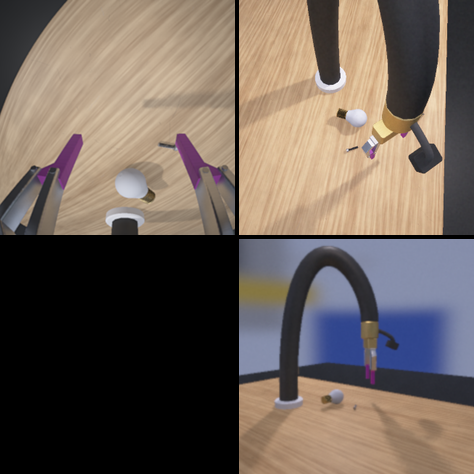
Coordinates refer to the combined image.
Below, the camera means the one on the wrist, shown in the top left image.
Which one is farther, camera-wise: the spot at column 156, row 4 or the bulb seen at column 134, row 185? the bulb seen at column 134, row 185
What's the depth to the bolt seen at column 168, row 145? about 209 millimeters
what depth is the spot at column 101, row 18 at about 150 millimeters
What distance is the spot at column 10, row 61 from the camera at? about 794 millimeters
